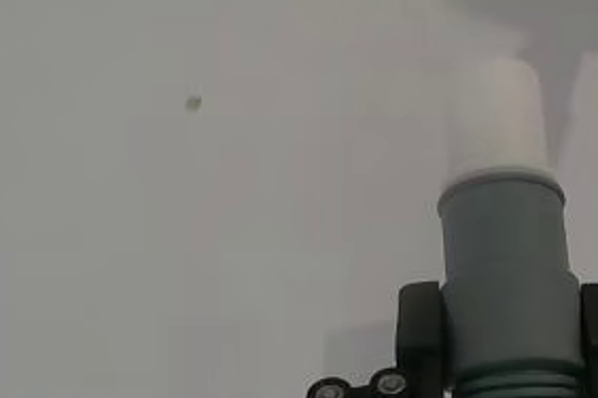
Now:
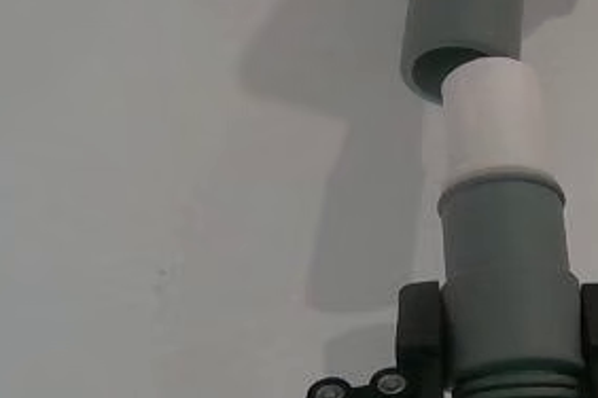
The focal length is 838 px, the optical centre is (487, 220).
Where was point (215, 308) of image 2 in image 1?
[382, 200]
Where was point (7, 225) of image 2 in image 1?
[216, 102]
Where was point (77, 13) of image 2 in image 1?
out of view
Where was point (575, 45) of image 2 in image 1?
out of view
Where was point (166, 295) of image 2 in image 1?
[342, 182]
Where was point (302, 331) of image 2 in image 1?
hidden
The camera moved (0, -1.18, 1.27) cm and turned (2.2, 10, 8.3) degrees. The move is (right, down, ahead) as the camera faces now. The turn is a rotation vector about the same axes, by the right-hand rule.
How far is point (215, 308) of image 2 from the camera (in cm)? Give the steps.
Match in image 1: (382, 200)
Lens distortion: small
Without the rotation = (382, 200) rotated by (-2.2, -10, -8.3) degrees = (229, 259)
Parallax in y = 259 - 308 = -49 px
Pixels from centre = 259 - 220 = 39 px
Depth = (focal length * move down - pixels from centre * move ahead) / parallax = (838 * (-1.18) - 39 * 1.27) / (-49) = (-988.84 - 49.53) / (-49) = -1038.37 / (-49) = 21.2 cm
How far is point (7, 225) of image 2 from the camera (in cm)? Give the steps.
Match in image 1: (216, 102)
Lens distortion: too large to triangulate
Estimated depth: about 21.6 cm
